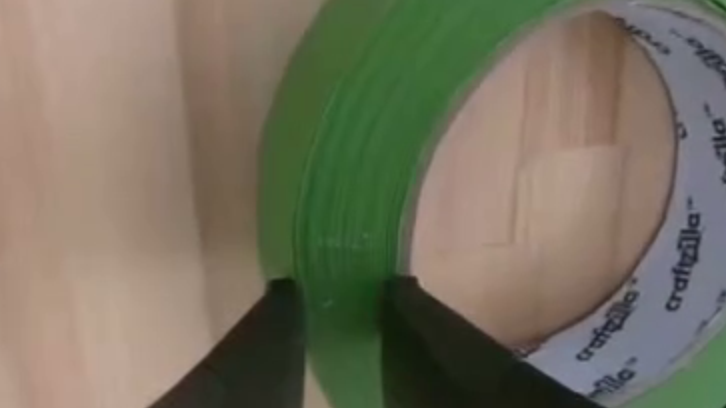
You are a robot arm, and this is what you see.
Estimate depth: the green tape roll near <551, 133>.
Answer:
5.5in.
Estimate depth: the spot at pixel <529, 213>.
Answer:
5.7in.
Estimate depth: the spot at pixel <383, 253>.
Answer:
4.1in.
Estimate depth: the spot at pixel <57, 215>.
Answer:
4.2in.
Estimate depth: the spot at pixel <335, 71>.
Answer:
3.8in.
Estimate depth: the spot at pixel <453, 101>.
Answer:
3.9in.
